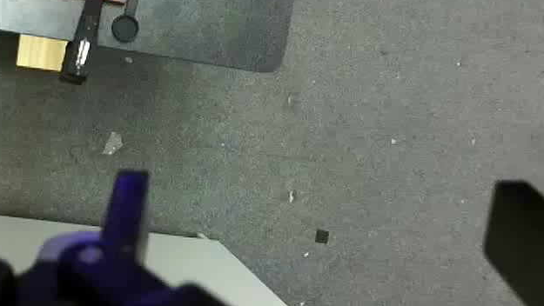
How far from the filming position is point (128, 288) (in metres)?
0.104

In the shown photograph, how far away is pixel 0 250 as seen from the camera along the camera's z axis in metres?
1.009

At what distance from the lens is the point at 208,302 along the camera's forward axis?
0.306 feet

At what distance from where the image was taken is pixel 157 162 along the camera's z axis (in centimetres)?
145.3

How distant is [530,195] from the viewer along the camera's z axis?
0.507 ft

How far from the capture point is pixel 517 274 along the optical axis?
155 mm

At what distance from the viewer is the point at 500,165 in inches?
72.87

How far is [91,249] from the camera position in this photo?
11.1cm
